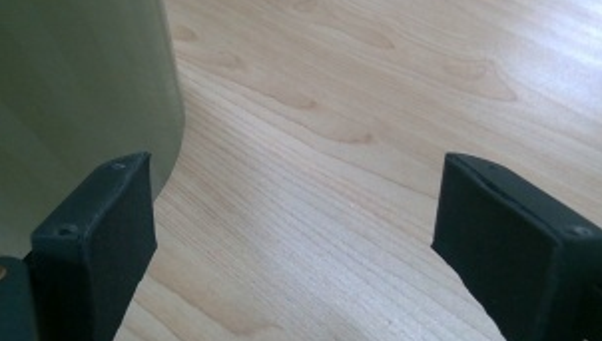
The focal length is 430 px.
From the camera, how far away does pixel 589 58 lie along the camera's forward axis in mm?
238

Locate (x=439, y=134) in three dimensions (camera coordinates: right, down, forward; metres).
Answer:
(0.067, -0.018, 0.217)

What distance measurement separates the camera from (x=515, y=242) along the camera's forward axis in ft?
0.26

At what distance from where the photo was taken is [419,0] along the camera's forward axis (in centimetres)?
25.8

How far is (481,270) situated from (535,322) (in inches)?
0.60

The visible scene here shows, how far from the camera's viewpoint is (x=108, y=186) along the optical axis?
78 millimetres

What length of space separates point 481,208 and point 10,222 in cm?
13.7

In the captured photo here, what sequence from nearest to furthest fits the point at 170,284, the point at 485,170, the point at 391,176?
the point at 485,170 < the point at 170,284 < the point at 391,176

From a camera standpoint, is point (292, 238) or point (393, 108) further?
point (393, 108)

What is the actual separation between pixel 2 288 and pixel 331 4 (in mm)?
238

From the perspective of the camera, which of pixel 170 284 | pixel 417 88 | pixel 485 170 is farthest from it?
pixel 417 88

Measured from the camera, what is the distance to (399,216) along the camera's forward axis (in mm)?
198

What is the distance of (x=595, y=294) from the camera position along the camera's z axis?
0.07 metres

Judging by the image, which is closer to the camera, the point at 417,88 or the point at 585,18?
the point at 417,88

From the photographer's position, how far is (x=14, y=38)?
0.10 metres

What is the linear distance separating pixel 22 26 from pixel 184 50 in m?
0.15

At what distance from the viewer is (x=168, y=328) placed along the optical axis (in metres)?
0.17

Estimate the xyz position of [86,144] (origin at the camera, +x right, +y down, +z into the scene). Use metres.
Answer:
(-0.068, -0.008, 0.131)

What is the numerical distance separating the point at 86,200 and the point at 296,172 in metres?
0.14

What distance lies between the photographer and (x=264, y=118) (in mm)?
221

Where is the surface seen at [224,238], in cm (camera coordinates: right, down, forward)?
(-3.4, 3.0, 19.2)

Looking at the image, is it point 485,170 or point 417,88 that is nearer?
point 485,170

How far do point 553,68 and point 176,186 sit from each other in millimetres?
202
